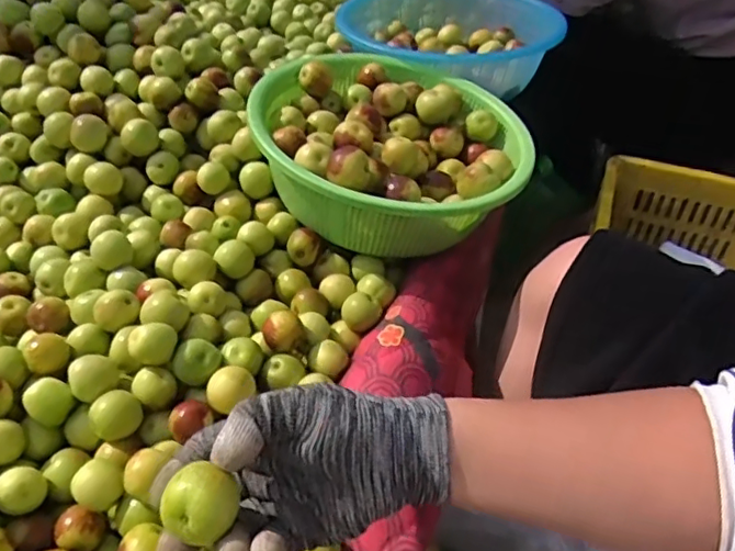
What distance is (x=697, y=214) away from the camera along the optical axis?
0.961 metres

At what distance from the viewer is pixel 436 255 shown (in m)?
0.594

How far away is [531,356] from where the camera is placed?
50.4cm

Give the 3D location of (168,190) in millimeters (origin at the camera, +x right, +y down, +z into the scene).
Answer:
(-204, -87, 637)

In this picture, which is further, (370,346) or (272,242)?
(272,242)

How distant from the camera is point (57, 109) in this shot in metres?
0.656

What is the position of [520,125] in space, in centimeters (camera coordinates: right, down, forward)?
(16.3, -16.0, 66.3)

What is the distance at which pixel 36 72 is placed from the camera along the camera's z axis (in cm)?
67.8

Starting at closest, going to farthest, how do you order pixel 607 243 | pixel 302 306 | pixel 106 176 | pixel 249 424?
pixel 249 424, pixel 607 243, pixel 302 306, pixel 106 176

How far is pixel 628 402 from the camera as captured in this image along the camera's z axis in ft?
1.160

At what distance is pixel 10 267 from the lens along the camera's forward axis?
22.72 inches

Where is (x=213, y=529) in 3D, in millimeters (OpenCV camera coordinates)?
(-72, 119, 292)

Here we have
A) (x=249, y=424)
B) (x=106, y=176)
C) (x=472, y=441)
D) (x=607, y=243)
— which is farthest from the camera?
(x=106, y=176)

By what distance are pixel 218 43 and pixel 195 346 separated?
45.3 cm

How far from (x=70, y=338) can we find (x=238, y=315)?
0.431 feet

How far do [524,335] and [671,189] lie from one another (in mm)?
592

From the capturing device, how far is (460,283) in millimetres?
630

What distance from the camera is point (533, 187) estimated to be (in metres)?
0.996

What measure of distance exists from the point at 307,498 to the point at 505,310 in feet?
2.755

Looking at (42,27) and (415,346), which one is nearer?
(415,346)

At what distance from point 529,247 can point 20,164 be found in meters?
0.783

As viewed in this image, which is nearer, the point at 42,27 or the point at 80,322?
the point at 80,322

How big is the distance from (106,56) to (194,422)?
0.475 metres
